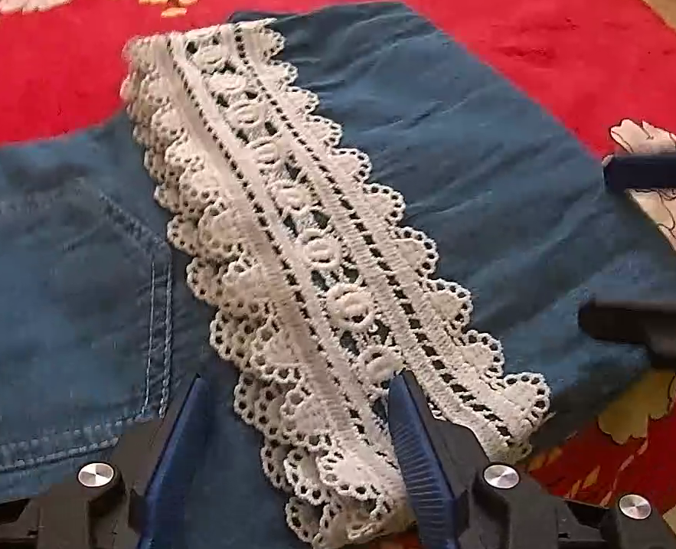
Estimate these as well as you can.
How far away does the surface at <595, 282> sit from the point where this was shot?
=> About 14.7cm
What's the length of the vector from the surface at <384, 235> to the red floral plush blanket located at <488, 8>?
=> About 26.4cm
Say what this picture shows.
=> A folded strip of cream lace trim lies across a blue denim-like garment, with gripper fingers at the edges of the view.
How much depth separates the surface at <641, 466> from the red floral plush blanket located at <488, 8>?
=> About 16.2cm
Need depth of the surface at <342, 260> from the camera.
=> About 13.6cm
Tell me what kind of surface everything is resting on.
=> Everything is resting on a red fabric with a pale floral pattern.
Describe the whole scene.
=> A blue garment with visible stitching is spread out on a red floral cloth. A length of cream lace with scalloped edges is folded and laid diagonally across it. Dark gripper parts with blue pads reach in from the bottom, and more dark gripper-like parts show at the right.
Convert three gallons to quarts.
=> Three gallons is 12 quarts.
